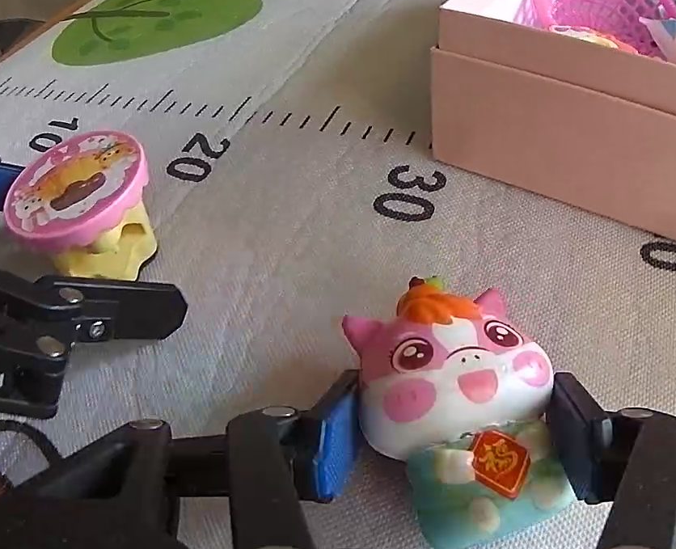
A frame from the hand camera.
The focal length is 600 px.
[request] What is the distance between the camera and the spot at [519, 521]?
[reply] Around 0.114 metres.
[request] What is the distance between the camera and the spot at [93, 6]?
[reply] Around 0.430 metres.
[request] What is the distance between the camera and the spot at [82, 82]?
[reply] Around 0.339 metres.
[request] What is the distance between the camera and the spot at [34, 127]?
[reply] Around 0.309 metres.
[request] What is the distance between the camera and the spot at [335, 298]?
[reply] Around 0.205 metres.
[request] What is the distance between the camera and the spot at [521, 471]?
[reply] Around 0.114 metres.
